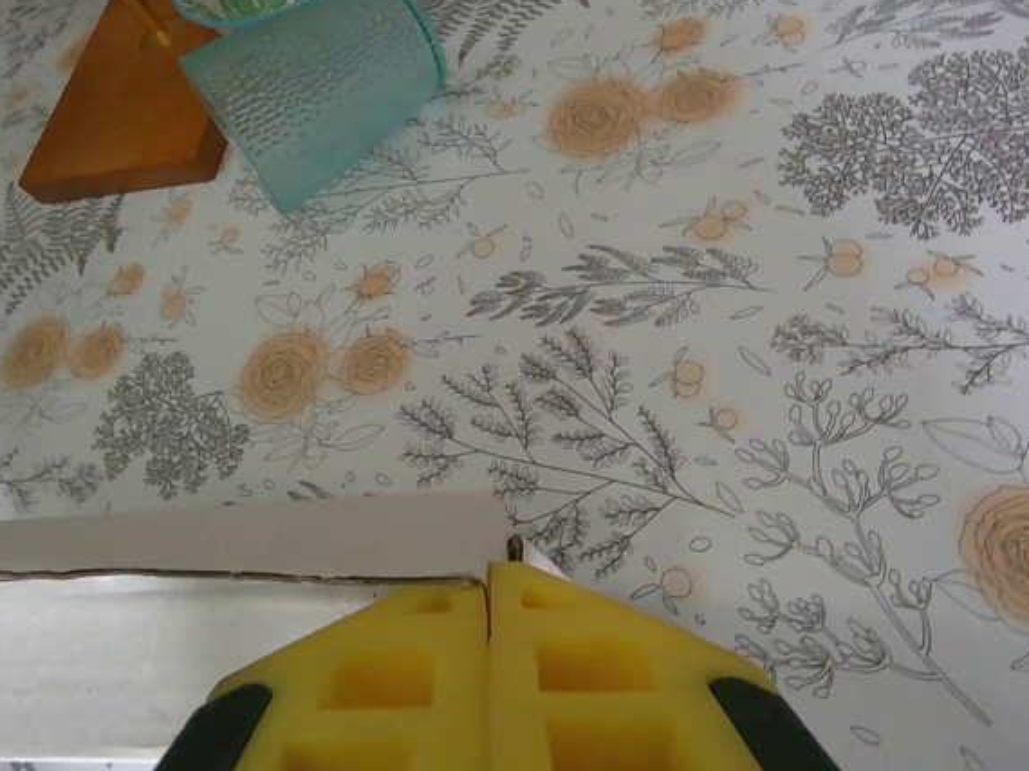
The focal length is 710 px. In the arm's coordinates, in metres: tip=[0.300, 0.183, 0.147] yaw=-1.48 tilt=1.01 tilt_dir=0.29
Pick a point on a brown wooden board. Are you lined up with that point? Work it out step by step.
Brown wooden board: pixel (132, 129)
Where the gripper would land if lowered straight down: (628, 683)
Error right in the picture: about -0.227 m
Error up in the picture: about 0.275 m
Picture right, in the arm's axes = (cos(yaw), sin(yaw)) = (cos(-1.48), sin(-1.48)) = (0.091, -0.996)
Picture up, in the arm's axes = (-sin(yaw), cos(yaw)) = (0.996, 0.091)
Move = error right * picture right + error up * picture up = -0.227 * (0.091, -0.996) + 0.275 * (0.996, 0.091) = (0.253, 0.251) m
Goal = tip + move = (0.300, 0.183) + (0.253, 0.251) = (0.553, 0.434) m
Length of the move = sqrt(0.253^2 + 0.251^2) = 0.356 m
Lined up (within 0.02 m)? 0.356 >= 0.02, so no
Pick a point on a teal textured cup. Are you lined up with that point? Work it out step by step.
Teal textured cup: pixel (307, 85)
Where the gripper would land if lowered straight down: (628, 683)
Error right in the picture: about -0.093 m
Error up in the picture: about 0.215 m
Picture right, in the arm's axes = (cos(yaw), sin(yaw)) = (cos(-1.48), sin(-1.48)) = (0.091, -0.996)
Picture up, in the arm's axes = (-sin(yaw), cos(yaw)) = (0.996, 0.091)
Move = error right * picture right + error up * picture up = -0.093 * (0.091, -0.996) + 0.215 * (0.996, 0.091) = (0.206, 0.112) m
Goal = tip + move = (0.300, 0.183) + (0.206, 0.112) = (0.506, 0.295) m
Length of the move = sqrt(0.206^2 + 0.112^2) = 0.234 m
Lined up (within 0.02 m)? 0.234 >= 0.02, so no
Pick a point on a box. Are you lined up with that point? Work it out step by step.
Box: pixel (64, 640)
Where the gripper would land if lowered straight down: (628, 683)
Error right in the picture: about -0.066 m
Error up in the picture: about -0.002 m
Picture right, in the arm's axes = (cos(yaw), sin(yaw)) = (cos(-1.48), sin(-1.48)) = (0.091, -0.996)
Picture up, in the arm's axes = (-sin(yaw), cos(yaw)) = (0.996, 0.091)
Move = error right * picture right + error up * picture up = -0.066 * (0.091, -0.996) + (-0.002) * (0.996, 0.091) = (-0.008, 0.066) m
Goal = tip + move = (0.300, 0.183) + (-0.008, 0.066) = (0.292, 0.249) m
Length of the move = sqrt((-0.008)^2 + 0.066^2) = 0.066 m
Lined up (within 0.02 m)? 0.066 >= 0.02, so no
